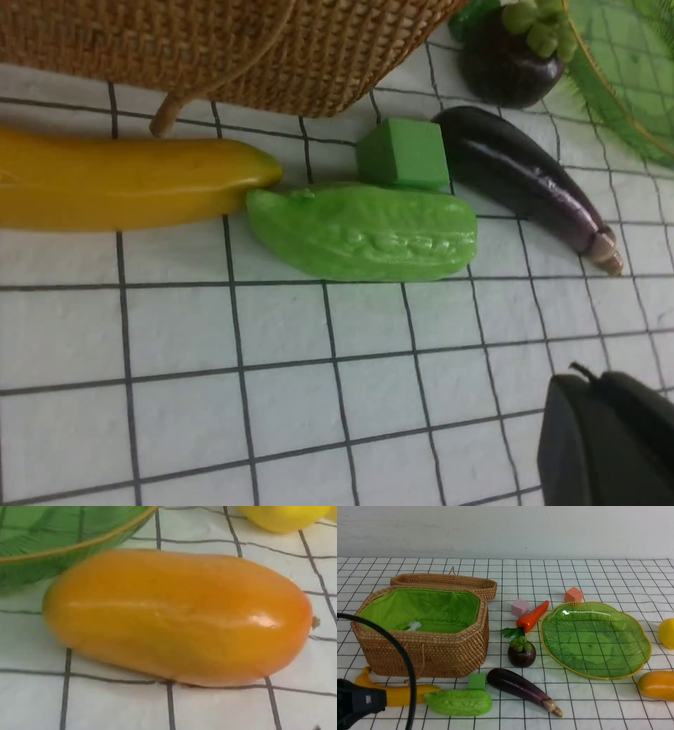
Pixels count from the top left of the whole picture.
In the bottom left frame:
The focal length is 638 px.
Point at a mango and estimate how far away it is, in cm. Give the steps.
Location: (176, 613)
Edges: (43, 607), (312, 628)
Apparent size = sqrt((312 - 43)**2 + (628 - 607)**2) = 270 px
True size ~ 11.6 cm
Distance from the camera = focal length * true size / apparent size = 638 * 11.6 / 270 = 27.4 cm
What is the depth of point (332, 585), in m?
0.369
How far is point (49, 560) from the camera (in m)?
0.299
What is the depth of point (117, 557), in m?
0.282
